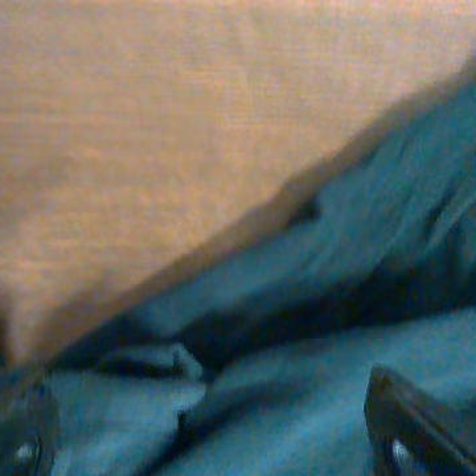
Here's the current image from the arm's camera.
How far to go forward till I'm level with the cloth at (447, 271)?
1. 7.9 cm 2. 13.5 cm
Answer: 2
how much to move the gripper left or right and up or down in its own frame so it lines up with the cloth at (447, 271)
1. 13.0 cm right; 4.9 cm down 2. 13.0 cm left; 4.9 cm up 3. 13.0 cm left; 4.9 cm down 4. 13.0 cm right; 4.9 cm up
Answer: 1
